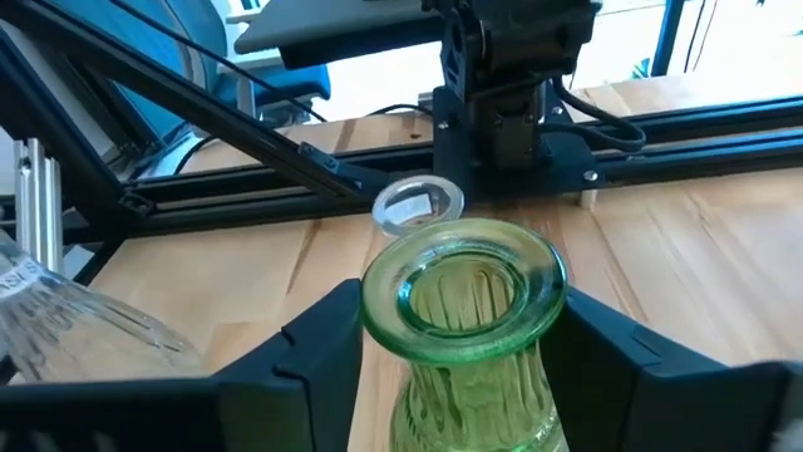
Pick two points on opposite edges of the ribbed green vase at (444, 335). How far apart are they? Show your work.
Real size ≈ 3.5 cm
Edge pixels: (373, 336), (542, 334)
Size in pixels = sqrt((542 - 373)^2 + (336 - 334)^2) = 169 px
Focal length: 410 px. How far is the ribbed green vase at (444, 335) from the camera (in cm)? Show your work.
Distance = focal length * real size / size in pixels = 410 * 3.5 / 169 = 8.5 cm
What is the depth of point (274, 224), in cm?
36.4
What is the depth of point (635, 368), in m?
0.062
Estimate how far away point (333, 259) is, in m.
0.315
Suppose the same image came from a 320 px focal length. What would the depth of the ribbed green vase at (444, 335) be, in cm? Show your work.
Distance = focal length * real size / size in pixels = 320 * 3.5 / 169 = 6.6 cm
